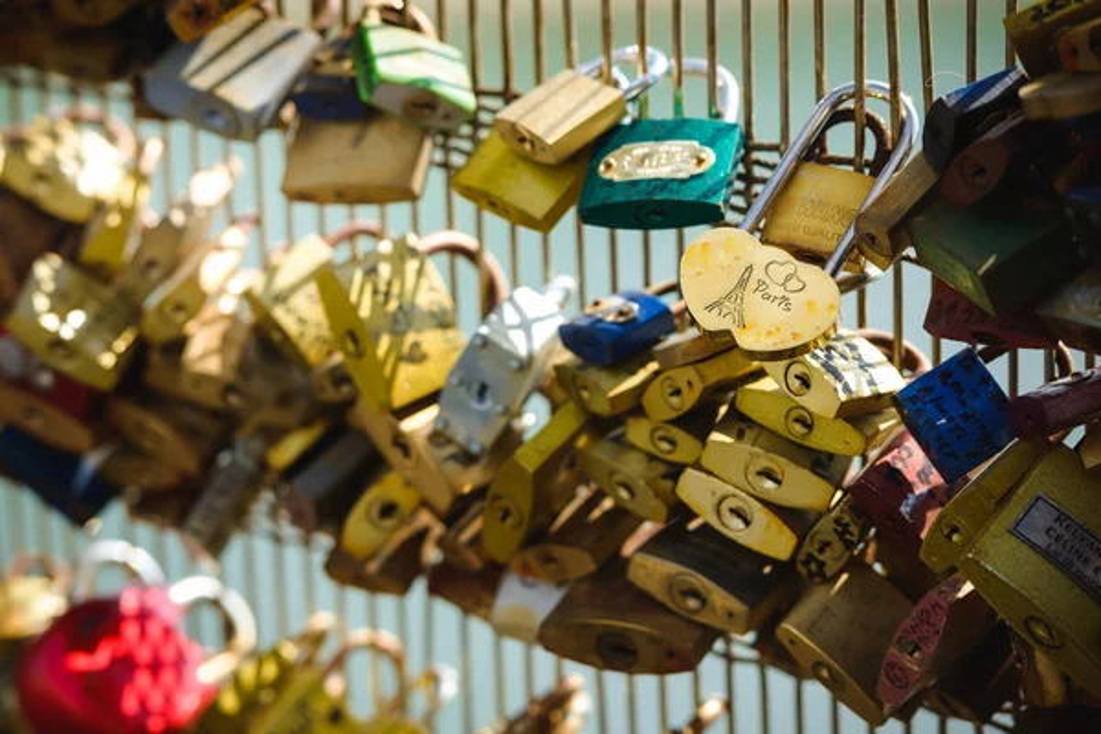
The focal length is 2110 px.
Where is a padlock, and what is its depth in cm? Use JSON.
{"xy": [845, 188], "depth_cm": 60.2}
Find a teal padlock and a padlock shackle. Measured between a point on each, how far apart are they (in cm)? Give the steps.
Teal padlock: pixel (667, 166), depth ≈ 62.4 cm
Padlock shackle: pixel (806, 144), depth ≈ 61.1 cm
Difference across the image ≈ 4.0 cm
Depth difference = 62.4 − 61.1 = 1.3 cm
Straight-line distance = √(difference across the image² + depth difference²) = √(4.0² + 1.3²) = 4.2 cm
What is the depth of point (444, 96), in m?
0.671
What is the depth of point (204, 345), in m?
0.774
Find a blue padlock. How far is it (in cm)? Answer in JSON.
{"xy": [956, 413], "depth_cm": 57.9}
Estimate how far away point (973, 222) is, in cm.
55.8
